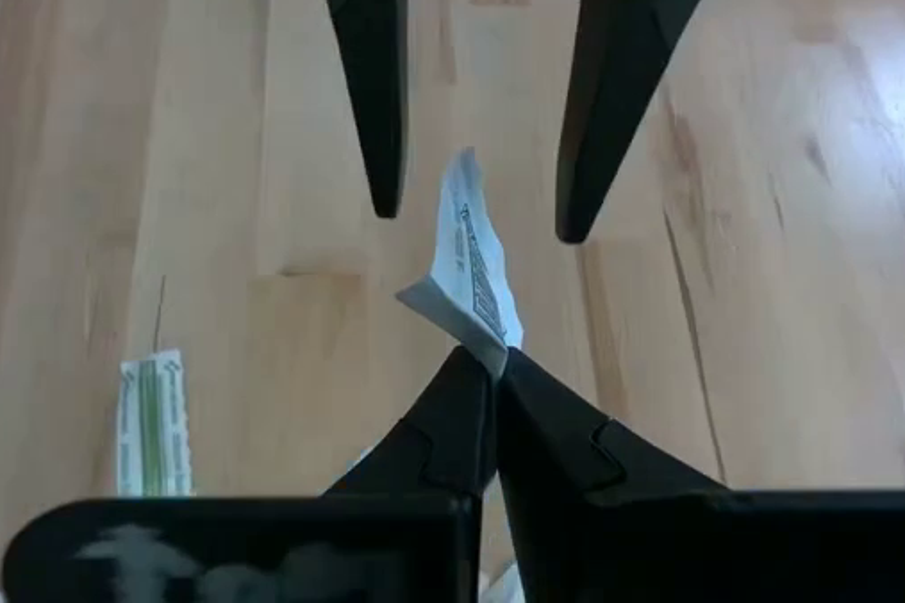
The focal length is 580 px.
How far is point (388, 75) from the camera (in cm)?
10.0
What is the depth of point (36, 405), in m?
0.201
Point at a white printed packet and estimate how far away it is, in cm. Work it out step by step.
Pixel: (154, 466)
Edges: (118, 422), (186, 422)
Apparent size = 186 - 118 = 68 px
Physical size ≈ 2.3 cm
Distance from the camera = focal length · physical size / apparent size = 580 · 2.3 / 68 = 19.6 cm
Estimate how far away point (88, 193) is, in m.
0.231
